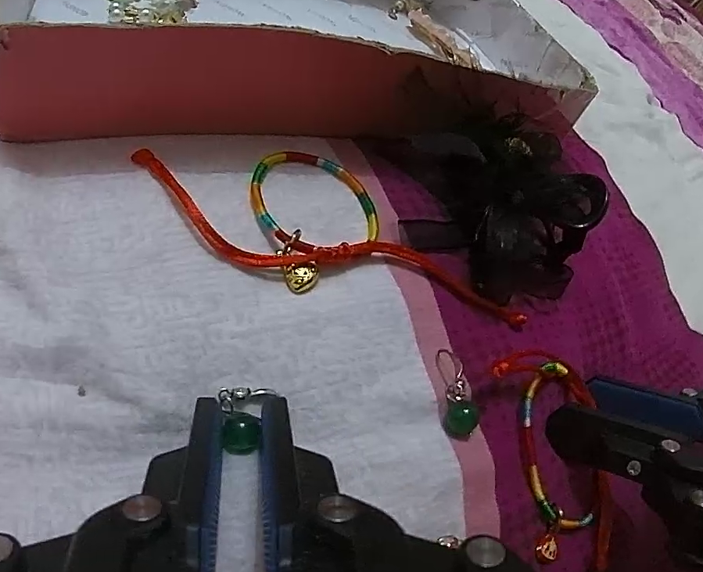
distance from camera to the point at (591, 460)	0.133m
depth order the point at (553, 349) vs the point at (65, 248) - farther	the point at (553, 349)
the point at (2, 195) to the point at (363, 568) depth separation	0.049m
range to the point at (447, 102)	0.173m
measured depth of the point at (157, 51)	0.118m
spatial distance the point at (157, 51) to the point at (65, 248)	0.063m
